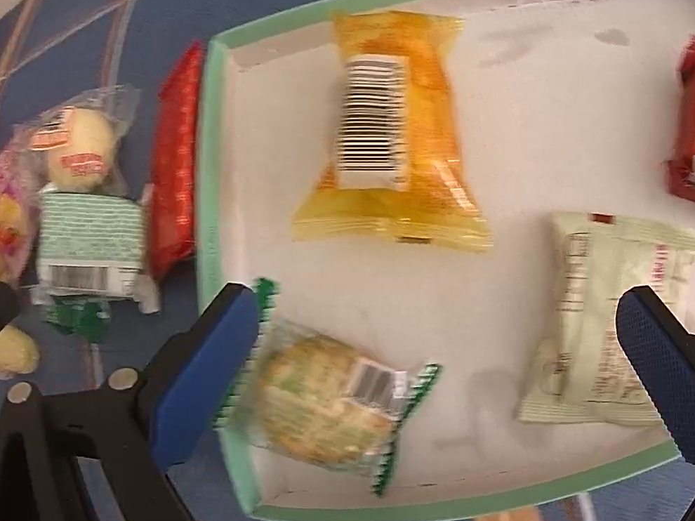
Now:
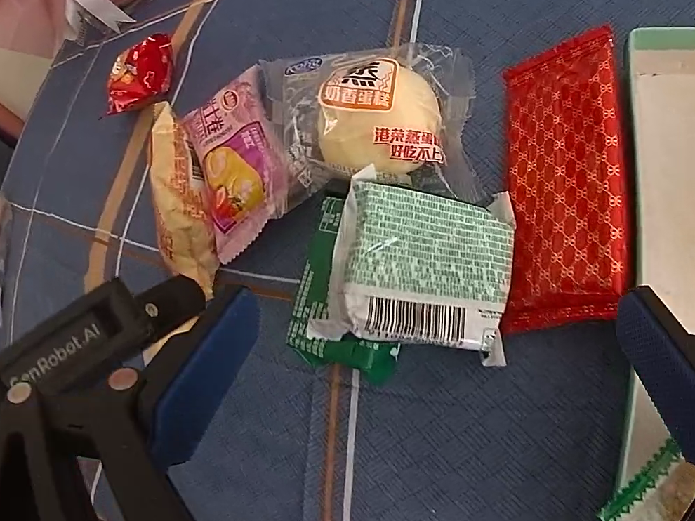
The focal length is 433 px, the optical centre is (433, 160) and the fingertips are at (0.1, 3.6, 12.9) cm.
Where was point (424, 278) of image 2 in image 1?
[80, 250]
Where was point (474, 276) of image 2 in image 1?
[112, 244]
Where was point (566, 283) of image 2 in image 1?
[165, 239]
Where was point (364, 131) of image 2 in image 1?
[56, 161]
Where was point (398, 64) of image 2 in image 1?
[76, 108]
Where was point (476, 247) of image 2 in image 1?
[114, 225]
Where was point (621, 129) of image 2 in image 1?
[192, 117]
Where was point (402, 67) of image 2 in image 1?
[80, 108]
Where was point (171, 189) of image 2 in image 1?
out of view
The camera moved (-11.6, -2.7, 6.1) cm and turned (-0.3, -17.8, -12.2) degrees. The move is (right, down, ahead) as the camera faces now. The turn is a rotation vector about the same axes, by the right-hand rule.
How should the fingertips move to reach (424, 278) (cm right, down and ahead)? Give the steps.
Same point in image 1: (80, 250)
Lens distortion: too large to triangulate
Depth ≈ 13.5 cm
Right of the camera = (x - centre x) × depth / focal length = (424 - 433) × 13.5 / 433 = -0.3 cm
Down from the camera = (y - centre y) × depth / focal length = (278 - 160) × 13.5 / 433 = 3.7 cm
Offset = (right, down, depth) - fingertips = (-0.3, 3.7, 13.5) - (0.1, 3.6, 12.9) = (-0.4, 0.1, 0.6) cm
Would the fingertips close on that exact spot? maybe
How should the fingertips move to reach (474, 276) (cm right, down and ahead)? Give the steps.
Same point in image 1: (112, 244)
Lens distortion: too large to triangulate
Depth ≈ 14.1 cm
Right of the camera = (x - centre x) × depth / focal length = (474 - 433) × 14.1 / 433 = 1.3 cm
Down from the camera = (y - centre y) × depth / focal length = (276 - 160) × 14.1 / 433 = 3.8 cm
Offset = (right, down, depth) - fingertips = (1.3, 3.8, 14.1) - (0.1, 3.6, 12.9) = (1.2, 0.2, 1.2) cm
Would the fingertips close on that exact spot? maybe
